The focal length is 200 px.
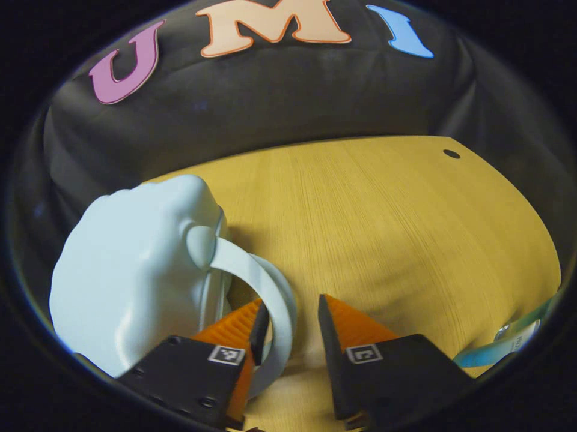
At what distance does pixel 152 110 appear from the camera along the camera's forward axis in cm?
32.6

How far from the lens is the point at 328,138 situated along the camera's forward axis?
1.571ft

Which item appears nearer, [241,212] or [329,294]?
[329,294]

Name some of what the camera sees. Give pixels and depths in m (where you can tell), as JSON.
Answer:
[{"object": "pale blue cloud-shaped plastic suitcase", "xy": [137, 276]}, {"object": "wooden worktop", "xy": [389, 222], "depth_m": 0.238}]

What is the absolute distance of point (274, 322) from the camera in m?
0.112

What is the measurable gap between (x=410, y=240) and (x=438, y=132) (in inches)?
20.53

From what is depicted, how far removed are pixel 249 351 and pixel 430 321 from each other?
7.23 inches

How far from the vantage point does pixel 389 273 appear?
0.610 ft

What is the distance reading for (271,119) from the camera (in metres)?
0.419

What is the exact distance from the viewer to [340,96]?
373mm

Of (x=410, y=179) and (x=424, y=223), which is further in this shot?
(x=410, y=179)

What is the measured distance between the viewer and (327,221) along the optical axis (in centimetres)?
26.3

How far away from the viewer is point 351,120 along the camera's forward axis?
0.433 meters

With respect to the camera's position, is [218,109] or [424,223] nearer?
[424,223]

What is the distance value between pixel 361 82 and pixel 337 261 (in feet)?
1.525

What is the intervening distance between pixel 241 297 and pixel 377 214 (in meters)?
0.219

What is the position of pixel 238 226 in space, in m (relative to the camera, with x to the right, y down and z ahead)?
(-0.077, 0.018, 0.288)

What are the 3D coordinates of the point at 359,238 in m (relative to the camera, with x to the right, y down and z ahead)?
(0.090, 0.032, 0.231)
